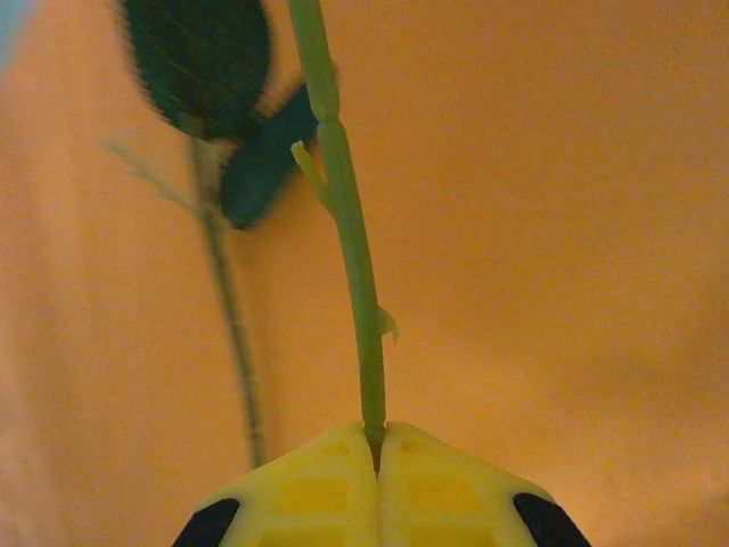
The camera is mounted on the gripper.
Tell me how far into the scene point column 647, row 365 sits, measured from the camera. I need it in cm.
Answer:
about 10.1 centimetres
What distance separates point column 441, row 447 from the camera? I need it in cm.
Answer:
about 7.9 centimetres
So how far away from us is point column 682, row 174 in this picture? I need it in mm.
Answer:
about 95 millimetres
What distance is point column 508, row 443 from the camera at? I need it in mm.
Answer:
about 118 millimetres
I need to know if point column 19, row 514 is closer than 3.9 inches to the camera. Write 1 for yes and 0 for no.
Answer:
0
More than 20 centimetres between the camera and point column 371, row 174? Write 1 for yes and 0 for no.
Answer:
0
